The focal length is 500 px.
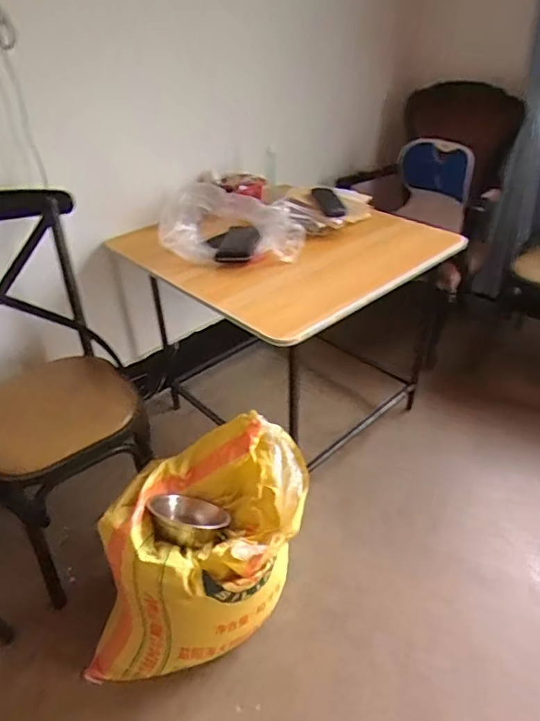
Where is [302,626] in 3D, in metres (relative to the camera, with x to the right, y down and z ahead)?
(0.078, 0.627, 1.171)

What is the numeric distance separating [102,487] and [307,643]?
0.69m

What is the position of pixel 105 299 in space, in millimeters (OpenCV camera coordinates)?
(-546, -202, 1648)

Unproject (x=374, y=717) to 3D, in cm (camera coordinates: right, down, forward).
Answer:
(21.7, 74.2, 102.9)

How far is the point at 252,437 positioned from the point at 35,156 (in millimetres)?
890

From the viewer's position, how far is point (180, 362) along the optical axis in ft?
5.85

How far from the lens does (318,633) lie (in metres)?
1.16

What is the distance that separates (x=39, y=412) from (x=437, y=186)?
61.49 inches

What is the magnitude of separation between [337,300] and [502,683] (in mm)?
1028

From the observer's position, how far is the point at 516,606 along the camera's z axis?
4.031 feet

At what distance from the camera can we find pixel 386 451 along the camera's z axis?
5.183ft

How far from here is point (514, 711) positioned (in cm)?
104.0

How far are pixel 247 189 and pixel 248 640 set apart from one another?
1273 millimetres

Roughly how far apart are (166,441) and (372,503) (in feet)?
2.58

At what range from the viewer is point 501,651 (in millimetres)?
1142

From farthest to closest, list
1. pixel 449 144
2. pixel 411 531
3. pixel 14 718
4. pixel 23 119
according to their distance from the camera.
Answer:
1. pixel 449 144
2. pixel 411 531
3. pixel 23 119
4. pixel 14 718

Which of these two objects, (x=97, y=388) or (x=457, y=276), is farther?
(x=457, y=276)

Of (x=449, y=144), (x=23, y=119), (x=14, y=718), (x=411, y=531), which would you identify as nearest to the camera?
(x=14, y=718)

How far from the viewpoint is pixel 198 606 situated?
0.97m

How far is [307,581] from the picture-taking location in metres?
1.25

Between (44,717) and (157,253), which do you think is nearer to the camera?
(44,717)

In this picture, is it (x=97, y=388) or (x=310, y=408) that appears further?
(x=310, y=408)

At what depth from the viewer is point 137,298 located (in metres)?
1.59
